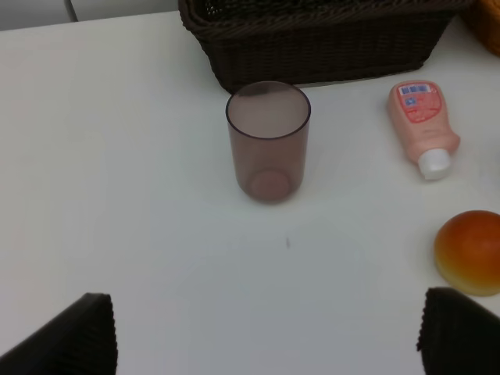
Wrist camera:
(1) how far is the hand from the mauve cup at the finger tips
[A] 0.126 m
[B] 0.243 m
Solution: [B]
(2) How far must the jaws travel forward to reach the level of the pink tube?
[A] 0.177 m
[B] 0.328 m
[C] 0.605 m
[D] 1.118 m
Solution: [B]
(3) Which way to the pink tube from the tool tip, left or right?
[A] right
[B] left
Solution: [A]
